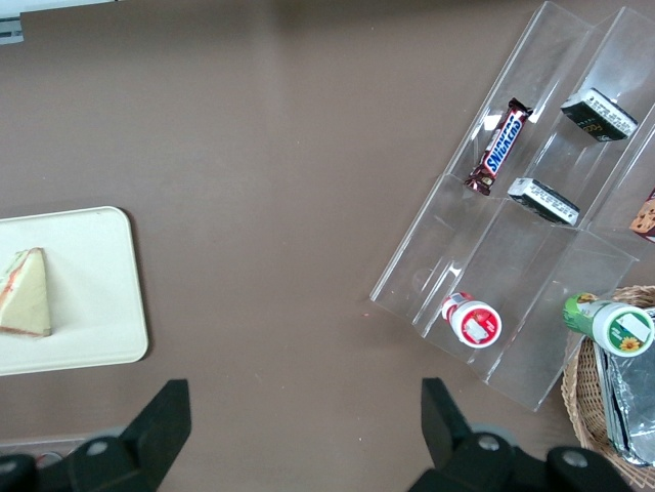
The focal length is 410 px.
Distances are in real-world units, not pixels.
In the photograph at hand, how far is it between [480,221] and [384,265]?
0.515 ft

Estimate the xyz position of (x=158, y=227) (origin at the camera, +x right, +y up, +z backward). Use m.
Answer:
(-0.271, 0.025, -0.629)

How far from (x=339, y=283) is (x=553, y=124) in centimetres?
38.3

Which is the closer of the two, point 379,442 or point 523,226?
point 523,226

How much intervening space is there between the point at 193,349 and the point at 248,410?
0.13 meters

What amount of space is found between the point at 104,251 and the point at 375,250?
0.42 metres

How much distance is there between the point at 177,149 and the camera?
0.62 meters

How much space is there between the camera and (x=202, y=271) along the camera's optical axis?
63.2cm

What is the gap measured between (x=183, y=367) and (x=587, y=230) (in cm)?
61.7

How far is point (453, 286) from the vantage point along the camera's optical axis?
0.59 metres

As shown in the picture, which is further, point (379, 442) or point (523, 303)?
point (379, 442)

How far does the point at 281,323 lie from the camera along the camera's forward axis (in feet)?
2.09

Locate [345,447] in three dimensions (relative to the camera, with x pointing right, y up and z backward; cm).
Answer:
(1.8, -32.5, -64.9)

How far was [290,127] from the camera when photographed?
61.1 cm

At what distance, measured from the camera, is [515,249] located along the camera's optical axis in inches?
23.88

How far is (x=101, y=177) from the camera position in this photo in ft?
2.06

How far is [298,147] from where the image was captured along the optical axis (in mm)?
613

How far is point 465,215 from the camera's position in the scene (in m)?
0.61

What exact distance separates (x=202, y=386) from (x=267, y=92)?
469 millimetres

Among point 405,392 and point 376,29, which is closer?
point 376,29

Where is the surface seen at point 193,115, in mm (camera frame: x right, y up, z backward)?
(-211, 192, -614)
